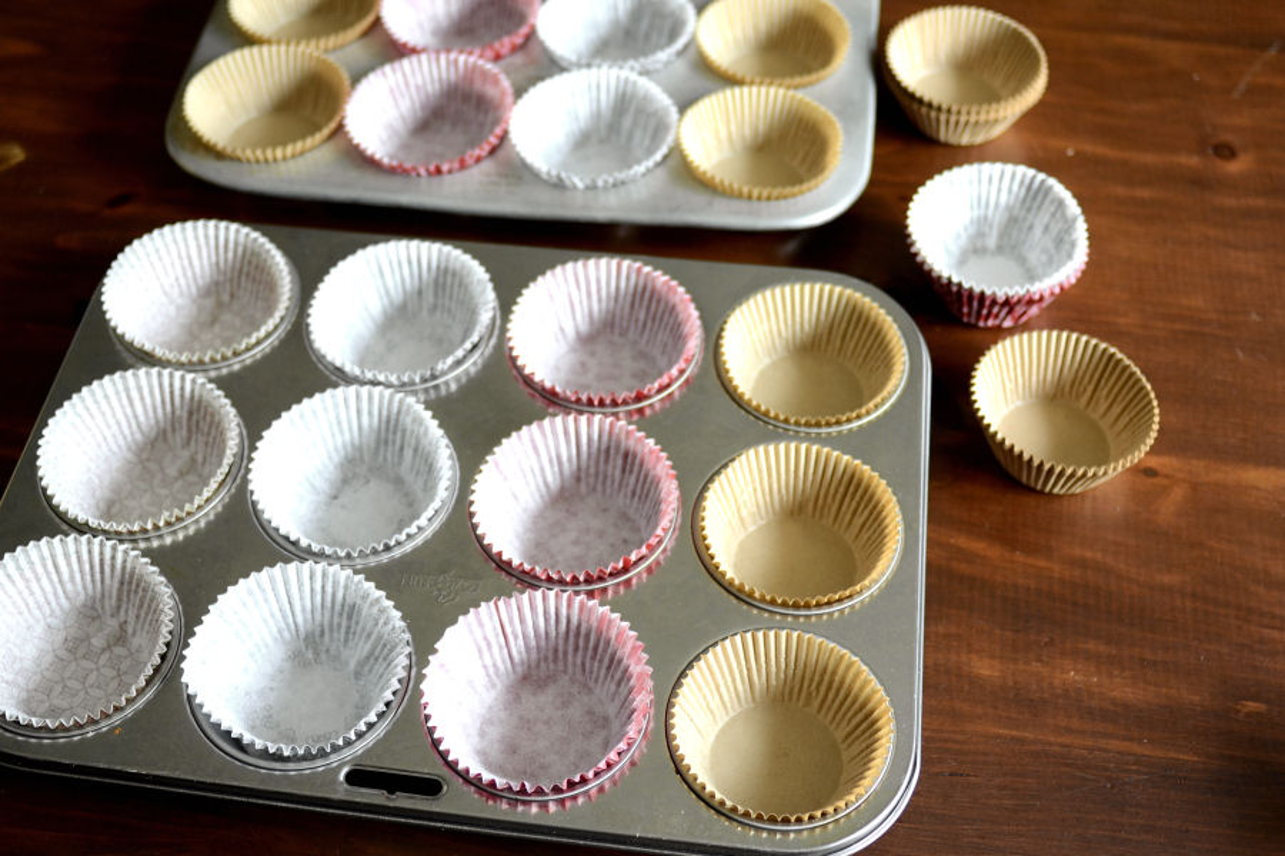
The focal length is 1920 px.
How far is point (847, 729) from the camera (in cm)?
58.1
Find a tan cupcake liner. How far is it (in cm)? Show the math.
Position in the image: (1065, 410)
Opposite edges: (973, 377), (1152, 441)
Apparent size = sqrt((1152 - 973)^2 + (441 - 377)^2) = 190 px
True size: about 6.4 cm
Distance from the camera = focal length * true size / apparent size = 1920 * 6.4 / 190 = 64.7 cm
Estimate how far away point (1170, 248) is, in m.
0.692
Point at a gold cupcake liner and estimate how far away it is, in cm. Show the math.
Position in the image: (775, 718)
Opposite edges: (670, 712), (890, 744)
Apparent size = sqrt((890 - 670)^2 + (744 - 712)^2) = 222 px
True size: about 6.7 cm
Distance from the camera = focal length * true size / apparent size = 1920 * 6.7 / 222 = 57.9 cm
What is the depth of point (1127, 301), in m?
0.678
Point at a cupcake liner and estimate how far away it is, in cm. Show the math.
Position in the image: (536, 692)
Opposite edges: (424, 715), (650, 669)
Apparent size = sqrt((650 - 424)^2 + (715 - 669)^2) = 231 px
True size: about 7.0 cm
Distance from the camera = focal length * true size / apparent size = 1920 * 7.0 / 231 = 58.2 cm
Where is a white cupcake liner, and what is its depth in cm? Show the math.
Position in the image: (297, 659)
Opposite edges: (183, 682), (409, 634)
Apparent size = sqrt((409 - 183)^2 + (682 - 634)^2) = 231 px
True size: about 7.1 cm
Distance from the camera = focal length * true size / apparent size = 1920 * 7.1 / 231 = 59.0 cm
